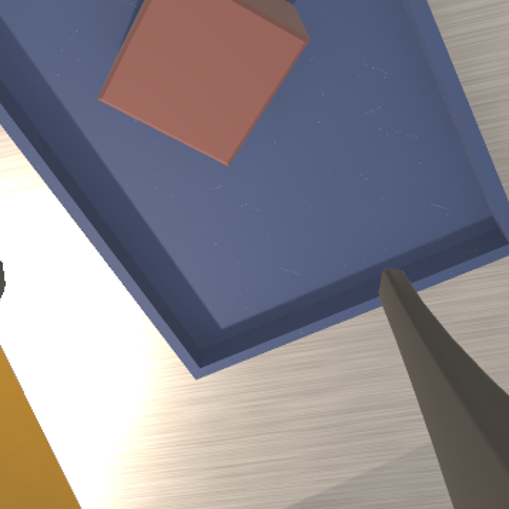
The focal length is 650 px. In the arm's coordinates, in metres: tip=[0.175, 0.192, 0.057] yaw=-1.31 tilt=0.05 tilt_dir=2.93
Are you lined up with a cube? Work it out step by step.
Cube: pixel (204, 54)
Going straight down, the gripper lands at: (199, 105)
Error right in the picture ≈ 0.001 m
Error up in the picture ≈ 0.019 m
Picture right, in the arm's axes = (cos(yaw), sin(yaw)) = (cos(-1.31), sin(-1.31)) = (0.258, -0.966)
Picture up, in the arm's axes = (-sin(yaw), cos(yaw)) = (0.966, 0.258)
Move = error right × picture right + error up × picture up = 0.001 × (0.258, -0.966) + 0.019 × (0.966, 0.258) = (0.019, 0.004) m
New position = tip + move = (0.175, 0.192) + (0.019, 0.004) = (0.194, 0.196) m
Distance to move = √(0.019² + 0.004²) = 0.019 m
Lined up (within 0.02 m)? 0.019 < 0.02, so yes
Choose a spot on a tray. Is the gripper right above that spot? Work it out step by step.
Tray: pixel (148, 201)
Going straight down, the gripper lands at: (199, 105)
Error right in the picture ≈ -0.025 m
Error up in the picture ≈ -0.070 m
Picture right, in the arm's axes = (cos(yaw), sin(yaw)) = (cos(-1.31), sin(-1.31)) = (0.258, -0.966)
Picture up, in the arm's axes = (-sin(yaw), cos(yaw)) = (0.966, 0.258)
Move = error right × picture right + error up × picture up = -0.025 × (0.258, -0.966) + (-0.070) × (0.966, 0.258) = (-0.074, 0.006) m
New position = tip + move = (0.175, 0.192) + (-0.074, 0.006) = (0.101, 0.198) m
Distance to move = √((-0.074)² + 0.006²) = 0.074 m
Lined up (within 0.02 m)? 0.074 ≥ 0.02, so no
